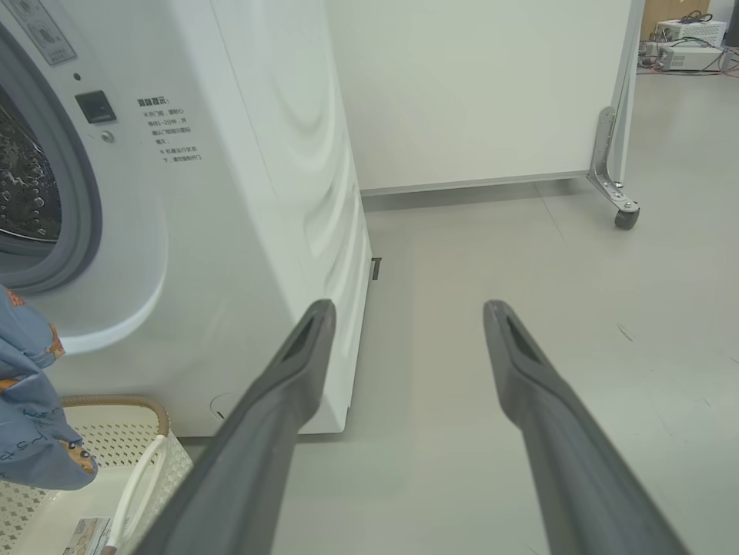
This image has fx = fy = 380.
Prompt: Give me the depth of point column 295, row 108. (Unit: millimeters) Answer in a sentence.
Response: Measured from the camera, point column 295, row 108 is 426mm away.

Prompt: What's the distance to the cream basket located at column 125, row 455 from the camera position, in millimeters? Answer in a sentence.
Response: From the lens, the cream basket located at column 125, row 455 is about 522mm away.

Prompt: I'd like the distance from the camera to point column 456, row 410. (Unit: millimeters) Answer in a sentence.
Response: From the lens, point column 456, row 410 is about 555mm away.

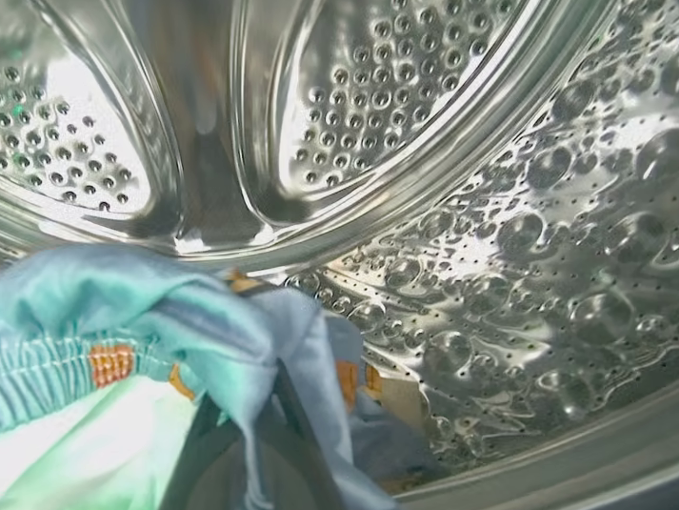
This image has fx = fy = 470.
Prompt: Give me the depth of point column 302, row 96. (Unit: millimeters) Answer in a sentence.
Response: Measured from the camera, point column 302, row 96 is 337mm away.

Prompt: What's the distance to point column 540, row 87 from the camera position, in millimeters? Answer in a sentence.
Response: From the lens, point column 540, row 87 is about 339mm away.

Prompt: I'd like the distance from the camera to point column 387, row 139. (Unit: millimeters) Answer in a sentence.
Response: From the lens, point column 387, row 139 is about 376mm away.

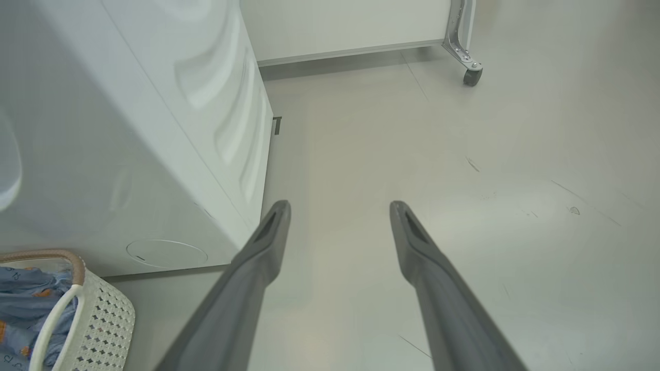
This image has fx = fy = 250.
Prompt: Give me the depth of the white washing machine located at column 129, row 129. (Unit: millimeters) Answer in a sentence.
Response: Measured from the camera, the white washing machine located at column 129, row 129 is 209mm away.

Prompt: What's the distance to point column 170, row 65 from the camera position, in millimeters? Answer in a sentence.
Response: From the lens, point column 170, row 65 is about 266mm away.

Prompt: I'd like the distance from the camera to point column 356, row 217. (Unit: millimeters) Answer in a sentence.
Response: From the lens, point column 356, row 217 is about 506mm away.

